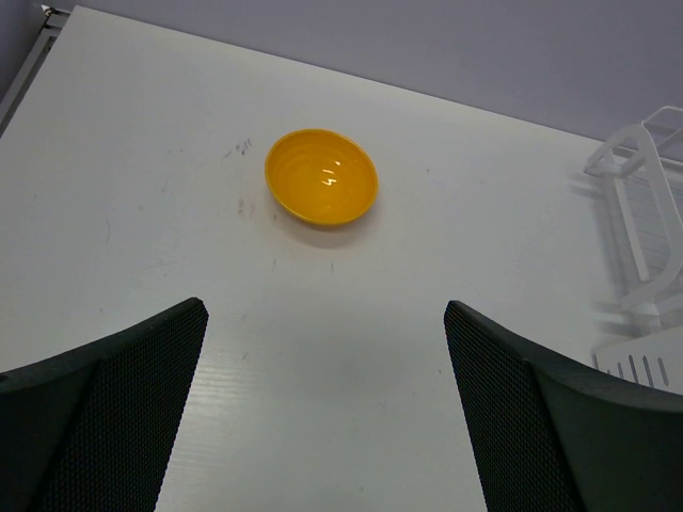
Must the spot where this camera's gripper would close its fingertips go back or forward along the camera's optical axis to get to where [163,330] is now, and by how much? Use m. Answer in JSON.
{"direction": "back", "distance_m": 0.034}

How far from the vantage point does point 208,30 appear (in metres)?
0.55

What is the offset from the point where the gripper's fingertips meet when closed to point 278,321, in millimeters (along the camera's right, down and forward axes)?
(-57, 46, 274)

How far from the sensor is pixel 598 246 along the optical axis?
586 millimetres

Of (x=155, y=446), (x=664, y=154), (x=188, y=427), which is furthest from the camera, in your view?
(x=664, y=154)

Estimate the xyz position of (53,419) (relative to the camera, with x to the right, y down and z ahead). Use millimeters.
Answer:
(-50, 28, 72)

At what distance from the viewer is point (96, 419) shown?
0.277 ft

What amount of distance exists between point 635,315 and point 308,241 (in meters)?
0.45

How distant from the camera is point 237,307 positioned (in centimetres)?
41.9

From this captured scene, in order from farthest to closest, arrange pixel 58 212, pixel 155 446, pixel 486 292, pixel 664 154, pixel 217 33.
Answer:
pixel 664 154, pixel 217 33, pixel 486 292, pixel 58 212, pixel 155 446

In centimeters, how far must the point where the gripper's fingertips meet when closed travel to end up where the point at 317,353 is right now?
28.2

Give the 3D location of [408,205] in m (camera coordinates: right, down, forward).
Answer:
(0.087, -0.068, 0.530)

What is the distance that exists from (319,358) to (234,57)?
41.7 cm

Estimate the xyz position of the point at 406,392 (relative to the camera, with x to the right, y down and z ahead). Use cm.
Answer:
(6.8, 13.6, 42.7)

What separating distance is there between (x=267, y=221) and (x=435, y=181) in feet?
0.78

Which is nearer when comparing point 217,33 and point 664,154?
point 217,33

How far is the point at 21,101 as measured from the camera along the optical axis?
1.491ft

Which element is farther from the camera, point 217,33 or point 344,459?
point 217,33

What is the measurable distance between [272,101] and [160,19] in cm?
18.5

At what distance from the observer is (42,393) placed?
70 millimetres

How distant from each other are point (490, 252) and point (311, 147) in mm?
260

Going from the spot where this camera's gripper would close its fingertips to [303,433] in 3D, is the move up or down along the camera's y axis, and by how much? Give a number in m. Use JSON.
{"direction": "down", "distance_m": 0.144}

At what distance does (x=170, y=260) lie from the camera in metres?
0.42

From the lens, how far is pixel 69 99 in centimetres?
47.0

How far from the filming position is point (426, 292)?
482mm

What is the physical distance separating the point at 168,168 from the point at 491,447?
452 mm
